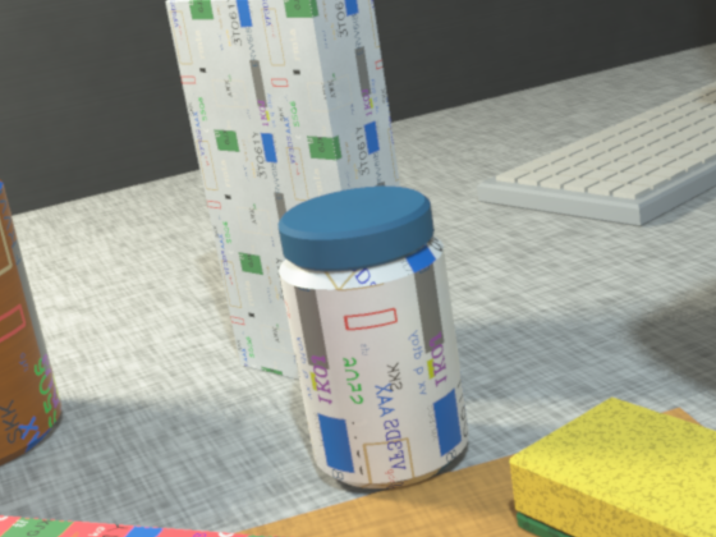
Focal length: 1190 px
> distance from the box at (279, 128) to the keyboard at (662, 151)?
35.7 cm
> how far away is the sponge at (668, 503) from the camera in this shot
36.8 cm
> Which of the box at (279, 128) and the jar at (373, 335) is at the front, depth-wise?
The jar
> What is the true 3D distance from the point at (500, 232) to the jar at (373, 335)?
31.2 cm
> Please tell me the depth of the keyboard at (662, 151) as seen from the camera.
78.4 cm
